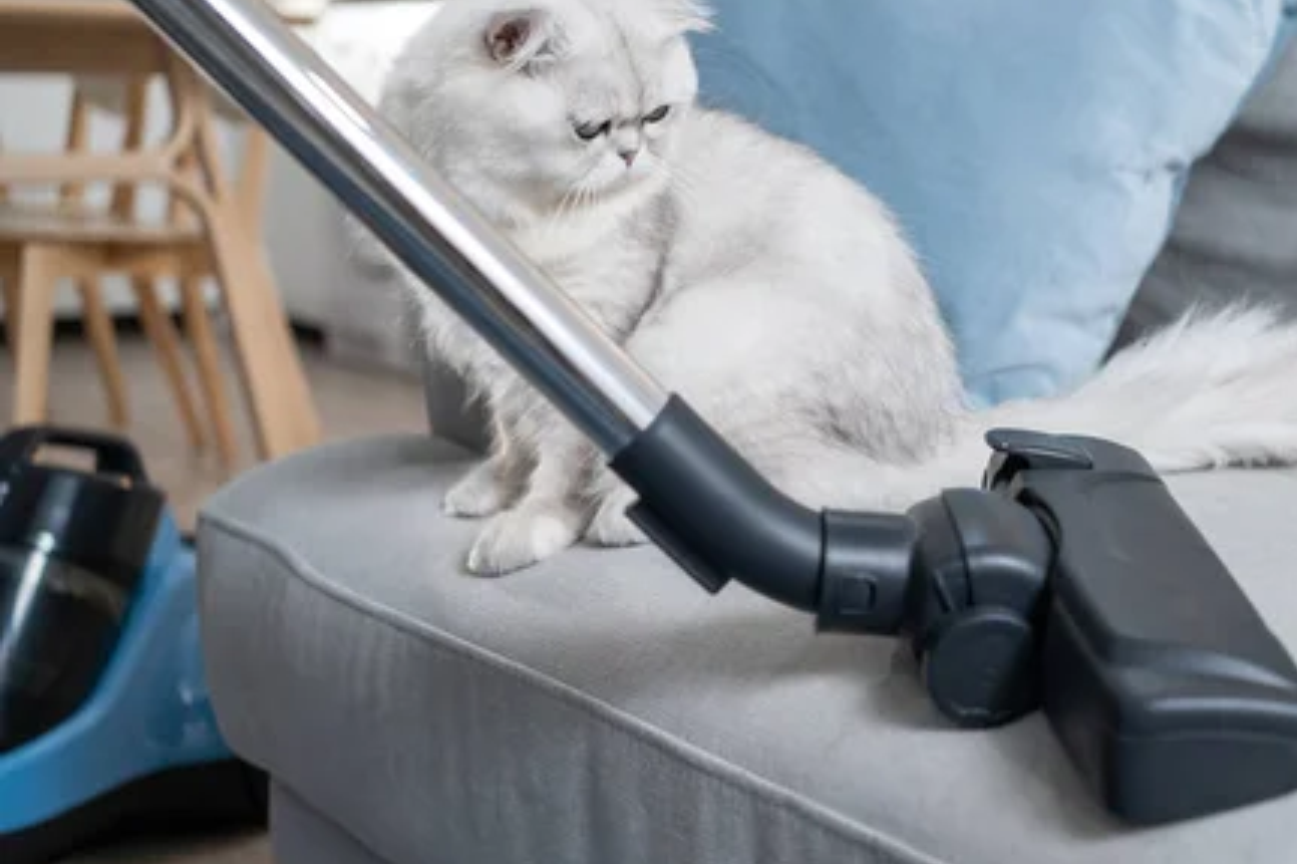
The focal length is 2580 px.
(1) Nearer to camera: the black plastic joint seen at <720, 510>, or the white cat seen at <771, 281>?
Solution: The black plastic joint.
